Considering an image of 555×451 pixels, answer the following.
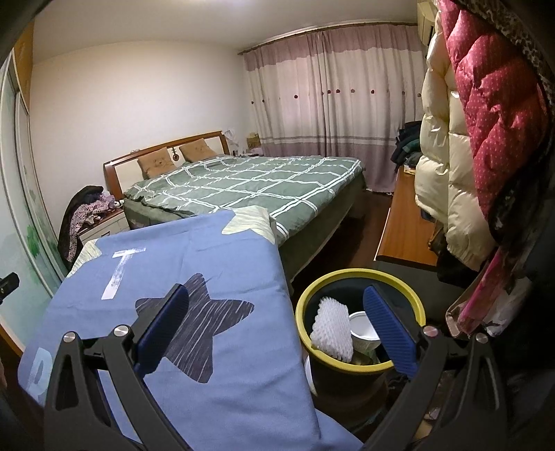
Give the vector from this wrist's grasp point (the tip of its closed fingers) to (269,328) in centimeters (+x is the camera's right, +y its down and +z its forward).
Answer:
(-0.9, 10.1, 13.7)

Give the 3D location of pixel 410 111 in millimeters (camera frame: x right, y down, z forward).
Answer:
(1807, -1536, 2111)

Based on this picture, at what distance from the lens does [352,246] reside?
1.860 metres

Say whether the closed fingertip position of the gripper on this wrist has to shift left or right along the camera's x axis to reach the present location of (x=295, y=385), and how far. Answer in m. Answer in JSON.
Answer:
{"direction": "right", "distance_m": 0.021}

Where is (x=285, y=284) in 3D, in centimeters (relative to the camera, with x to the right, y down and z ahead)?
(1.8, 10.1, 36.5)

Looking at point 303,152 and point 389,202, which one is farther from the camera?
point 303,152

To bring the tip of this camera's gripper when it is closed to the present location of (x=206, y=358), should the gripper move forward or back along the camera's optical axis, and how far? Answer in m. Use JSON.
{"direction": "forward", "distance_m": 0.095}

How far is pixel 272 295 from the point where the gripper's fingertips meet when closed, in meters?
0.208

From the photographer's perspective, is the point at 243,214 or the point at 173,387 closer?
the point at 173,387

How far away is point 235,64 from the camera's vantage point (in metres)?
2.936

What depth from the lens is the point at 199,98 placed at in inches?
104.45

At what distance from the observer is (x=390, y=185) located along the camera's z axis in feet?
8.483

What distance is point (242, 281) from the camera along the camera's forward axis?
1.180 ft

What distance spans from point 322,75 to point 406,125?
1.382 meters

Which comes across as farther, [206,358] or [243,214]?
[243,214]

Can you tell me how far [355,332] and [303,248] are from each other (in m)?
0.770

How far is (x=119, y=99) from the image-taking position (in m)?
1.710

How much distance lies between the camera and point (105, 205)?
5.498ft

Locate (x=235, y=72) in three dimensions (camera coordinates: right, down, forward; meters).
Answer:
(-0.708, -2.725, 2.997)

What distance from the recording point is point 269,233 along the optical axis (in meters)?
0.511

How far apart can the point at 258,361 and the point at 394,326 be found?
200 millimetres

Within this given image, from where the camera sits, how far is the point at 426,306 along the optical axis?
0.580 m

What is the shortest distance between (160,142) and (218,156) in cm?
85.8

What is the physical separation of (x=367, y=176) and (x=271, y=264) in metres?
2.774

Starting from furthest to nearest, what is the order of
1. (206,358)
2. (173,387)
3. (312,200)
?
(312,200) → (206,358) → (173,387)

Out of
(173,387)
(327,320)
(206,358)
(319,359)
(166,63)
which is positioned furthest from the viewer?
(166,63)

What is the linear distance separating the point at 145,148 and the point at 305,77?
248.0cm
